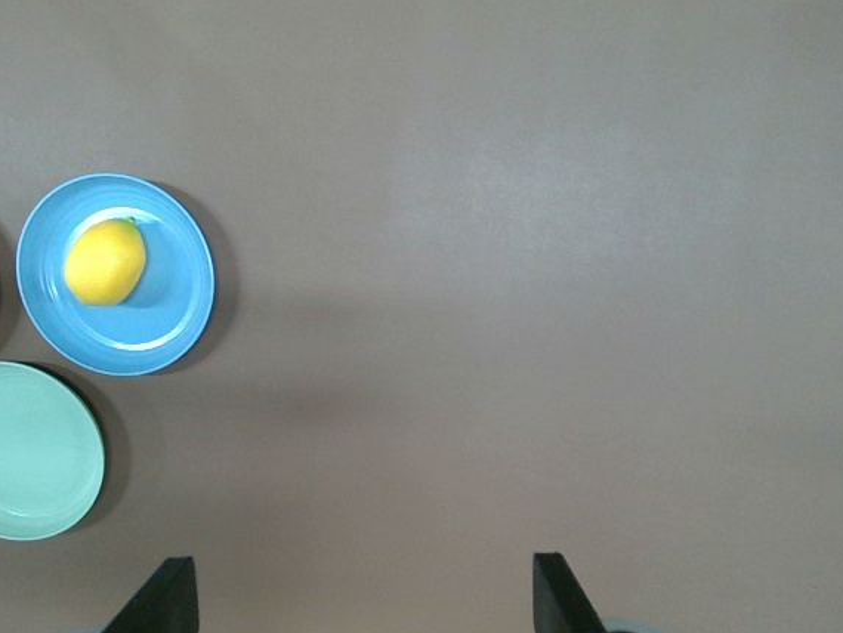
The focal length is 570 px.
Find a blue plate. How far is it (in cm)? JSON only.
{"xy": [139, 336], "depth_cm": 59.2}
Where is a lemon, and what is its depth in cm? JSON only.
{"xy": [107, 256], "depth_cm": 52.2}
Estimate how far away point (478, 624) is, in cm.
63.9
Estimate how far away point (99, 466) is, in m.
0.611
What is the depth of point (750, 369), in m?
0.576
